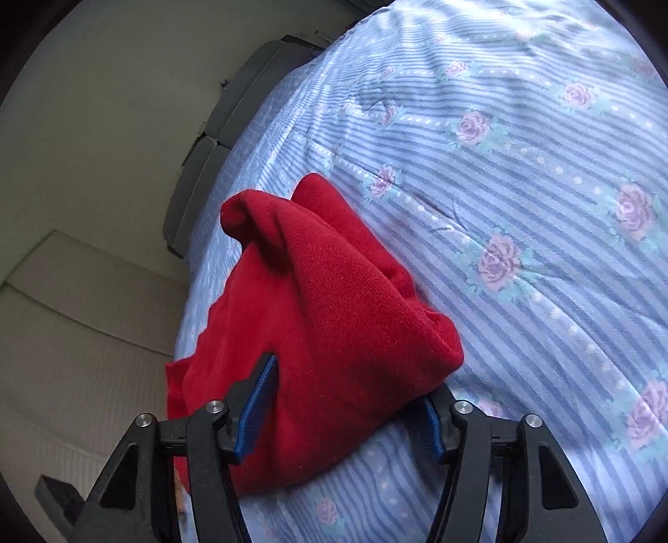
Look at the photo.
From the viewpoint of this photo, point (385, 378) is 3 inches away.
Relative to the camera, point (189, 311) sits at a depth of 29 inches.
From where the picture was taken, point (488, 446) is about 2 inches away.
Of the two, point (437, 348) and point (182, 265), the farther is point (182, 265).
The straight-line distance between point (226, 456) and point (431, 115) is 8 inches.
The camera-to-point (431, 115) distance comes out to 5 inches.
